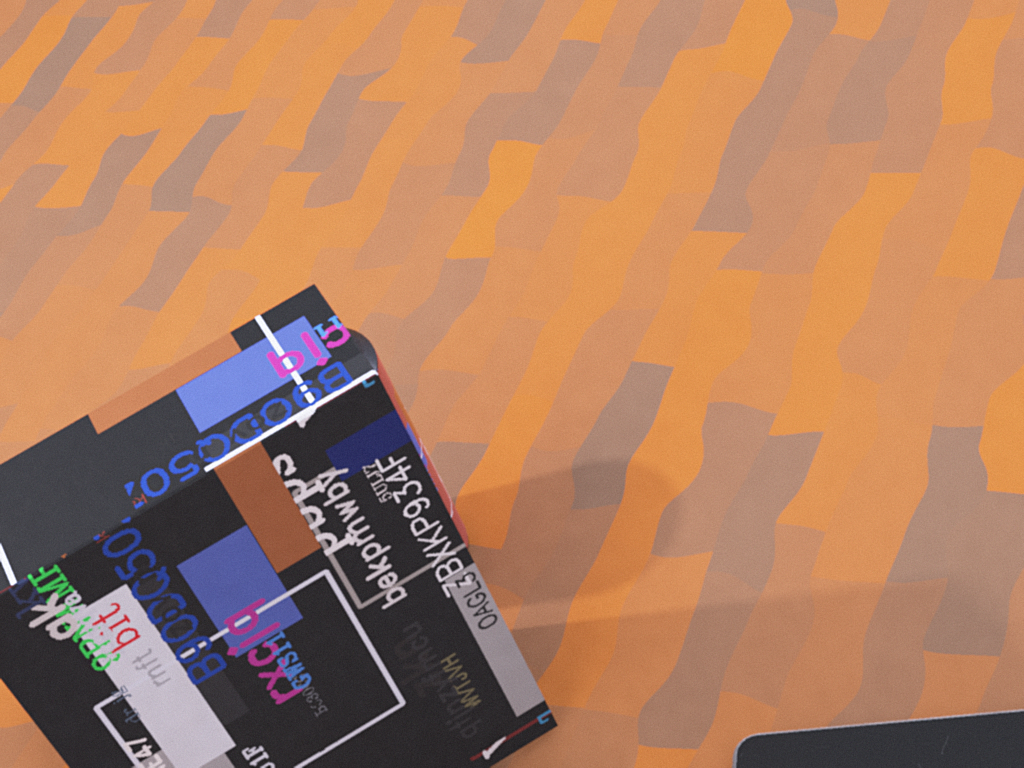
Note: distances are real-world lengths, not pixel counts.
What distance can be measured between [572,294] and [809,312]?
0.123 meters

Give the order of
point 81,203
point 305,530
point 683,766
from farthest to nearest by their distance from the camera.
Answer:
point 81,203 → point 683,766 → point 305,530

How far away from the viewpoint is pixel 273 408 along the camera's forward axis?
776mm

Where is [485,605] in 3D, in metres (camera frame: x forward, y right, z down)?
(0.854, -0.010, 0.084)

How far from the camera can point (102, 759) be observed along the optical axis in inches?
32.05

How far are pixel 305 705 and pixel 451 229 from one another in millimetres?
374

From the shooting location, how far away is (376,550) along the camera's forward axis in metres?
0.815

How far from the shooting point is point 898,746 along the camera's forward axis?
0.840 meters

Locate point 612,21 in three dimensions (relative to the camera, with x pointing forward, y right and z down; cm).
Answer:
(123.9, 5.5, -19.9)

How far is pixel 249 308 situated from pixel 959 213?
0.364m

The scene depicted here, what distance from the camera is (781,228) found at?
1.075 m

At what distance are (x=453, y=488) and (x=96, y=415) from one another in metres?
0.253

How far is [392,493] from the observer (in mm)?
804

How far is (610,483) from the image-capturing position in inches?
39.12

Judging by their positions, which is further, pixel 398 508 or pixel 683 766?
pixel 683 766

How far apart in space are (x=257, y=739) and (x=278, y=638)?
1.87 inches

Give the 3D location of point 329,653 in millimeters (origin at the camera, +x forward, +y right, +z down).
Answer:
(833, -67, 99)

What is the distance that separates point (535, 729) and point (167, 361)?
1.136 feet

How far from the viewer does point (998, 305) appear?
3.261 ft

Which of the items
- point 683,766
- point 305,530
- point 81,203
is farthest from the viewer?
point 81,203

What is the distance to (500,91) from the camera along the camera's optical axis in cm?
122.6

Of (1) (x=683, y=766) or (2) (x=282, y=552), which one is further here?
(1) (x=683, y=766)
